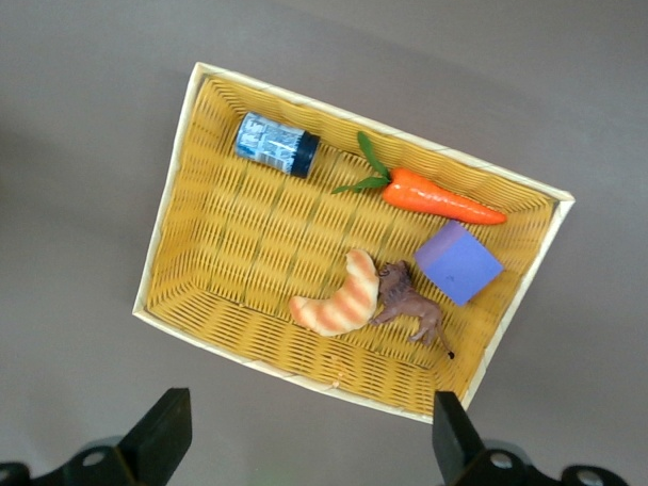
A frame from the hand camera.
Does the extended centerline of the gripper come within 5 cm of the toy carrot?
No

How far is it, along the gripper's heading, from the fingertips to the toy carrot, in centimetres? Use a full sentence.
The approach depth from the fingertips to the toy carrot is about 27.9 cm.

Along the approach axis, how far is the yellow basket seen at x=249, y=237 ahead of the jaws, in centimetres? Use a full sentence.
To be level with the yellow basket, the gripper must still advance 33.0 cm.

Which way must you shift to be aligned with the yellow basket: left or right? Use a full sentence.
To center on the yellow basket, the arm must translate left.

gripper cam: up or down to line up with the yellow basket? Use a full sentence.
To be aimed dead at the yellow basket, I should move in my camera view up.

